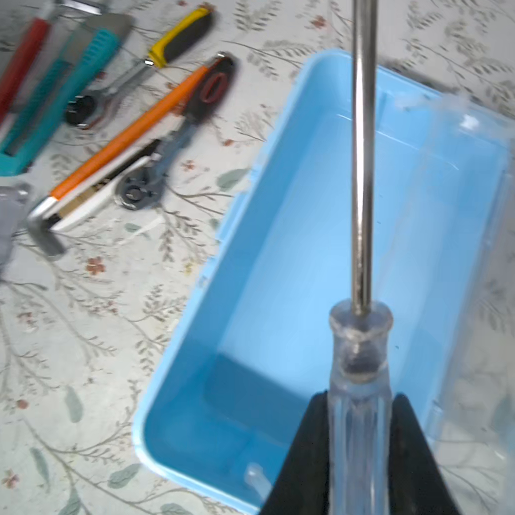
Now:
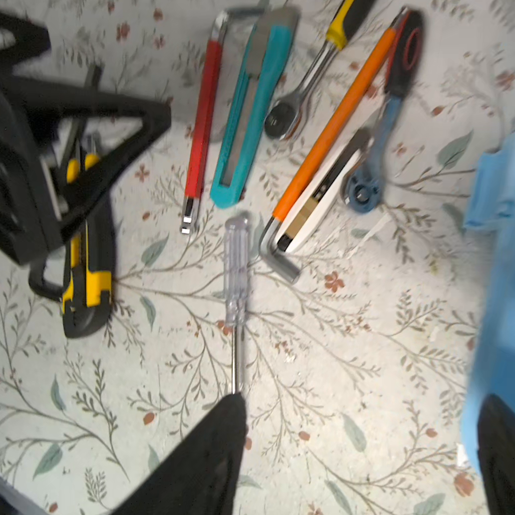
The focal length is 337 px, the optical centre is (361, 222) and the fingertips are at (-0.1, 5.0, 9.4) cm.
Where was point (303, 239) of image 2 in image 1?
[75, 221]
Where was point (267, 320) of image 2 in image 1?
[18, 290]
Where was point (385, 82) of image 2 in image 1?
[183, 107]
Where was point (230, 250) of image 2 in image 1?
out of view
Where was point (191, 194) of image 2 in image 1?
out of view
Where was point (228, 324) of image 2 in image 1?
out of view
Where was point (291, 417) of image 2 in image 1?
[14, 385]
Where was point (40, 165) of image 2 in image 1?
out of view
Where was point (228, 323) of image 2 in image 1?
out of view
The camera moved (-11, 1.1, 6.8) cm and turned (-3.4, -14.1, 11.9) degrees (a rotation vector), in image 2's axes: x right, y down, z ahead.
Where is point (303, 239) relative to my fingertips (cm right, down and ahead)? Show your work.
Match in image 1: (75, 221)
Lens distortion: small
Corrected for the turn = (75, 221) rotated by (3.4, 14.1, -11.9) degrees = (198, 245)
Parallax in x = 198 − 303 = -105 px
Pixels from centre = 198 − 361 = -163 px
Depth = (focal length × move right − pixels from centre × move ahead) ÷ parallax = (337 × (-11) − (-163) × 6.8) ÷ (-105) = (-3707 − (-1108.4)) ÷ (-105) = -2598.6 ÷ (-105) = 24.7 cm
Right of the camera ≈ -4.2 cm
Down from the camera ≈ 1.1 cm
From the fingertips = (right, down, depth) − fingertips = (-4.2, 1.1, 24.7) − (-0.1, 5.0, 9.4) = (-4.1, -3.9, 15.3) cm
Between the fingers? no
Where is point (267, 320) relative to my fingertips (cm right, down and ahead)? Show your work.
Match in image 1: (18, 290)
Lens distortion: small
Corrected for the turn = (18, 290) rotated by (3.4, 14.1, -11.9) degrees = (172, 308)
Parallax in x = 172 − 267 = -95 px
Pixels from centre = 172 − 361 = -189 px
Depth = (focal length × move right − pixels from centre × move ahead) ÷ parallax = (337 × (-11) − (-189) × 6.8) ÷ (-95) = (-3707 − (-1285.2)) ÷ (-95) = -2421.8 ÷ (-95) = 25.5 cm
Right of the camera ≈ -7.1 cm
Down from the camera ≈ 6.9 cm
From the fingertips = (right, down, depth) − fingertips = (-7.1, 6.9, 25.5) − (-0.1, 5.0, 9.4) = (-7.0, 1.9, 16.1) cm
Between the fingers? no
